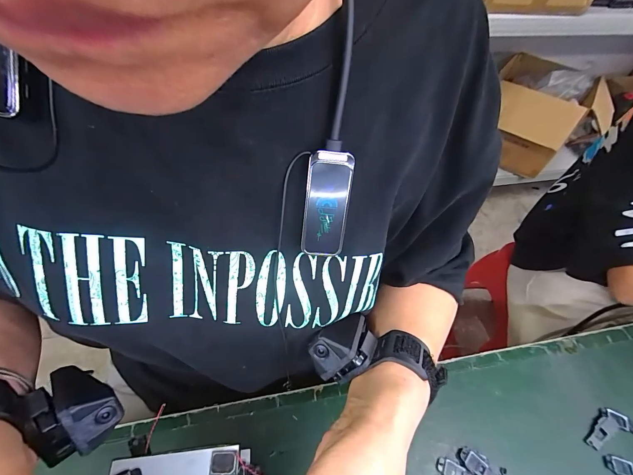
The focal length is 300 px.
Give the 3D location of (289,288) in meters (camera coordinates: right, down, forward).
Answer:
(-0.019, 0.035, 0.210)

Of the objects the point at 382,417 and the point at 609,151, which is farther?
the point at 609,151

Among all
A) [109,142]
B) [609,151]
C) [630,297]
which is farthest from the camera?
[609,151]

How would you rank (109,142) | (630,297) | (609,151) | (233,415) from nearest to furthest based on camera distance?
(109,142) → (233,415) → (630,297) → (609,151)

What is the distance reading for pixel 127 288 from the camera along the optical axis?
19.0cm

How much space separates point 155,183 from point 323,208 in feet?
0.311

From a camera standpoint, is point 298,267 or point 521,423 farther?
point 521,423

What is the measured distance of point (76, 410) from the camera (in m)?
0.177

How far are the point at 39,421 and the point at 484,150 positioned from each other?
0.333 meters

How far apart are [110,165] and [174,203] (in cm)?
3.5

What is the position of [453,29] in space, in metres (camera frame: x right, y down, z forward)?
(0.084, -0.128, 0.188)

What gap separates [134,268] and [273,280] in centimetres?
8.7

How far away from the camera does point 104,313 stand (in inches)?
7.51

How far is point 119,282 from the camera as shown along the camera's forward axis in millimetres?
187

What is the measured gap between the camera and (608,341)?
35.6 cm

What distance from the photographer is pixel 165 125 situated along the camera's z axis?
0.148 m

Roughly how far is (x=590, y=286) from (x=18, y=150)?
795mm

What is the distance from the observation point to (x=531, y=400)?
12.43 inches

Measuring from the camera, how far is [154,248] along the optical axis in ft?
0.612

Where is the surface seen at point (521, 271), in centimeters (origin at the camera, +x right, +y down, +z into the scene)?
(45.1, 7.6, 67.6)

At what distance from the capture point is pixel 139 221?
17.5cm

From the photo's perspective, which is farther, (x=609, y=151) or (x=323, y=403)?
(x=609, y=151)

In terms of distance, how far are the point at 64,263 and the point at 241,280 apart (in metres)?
0.101
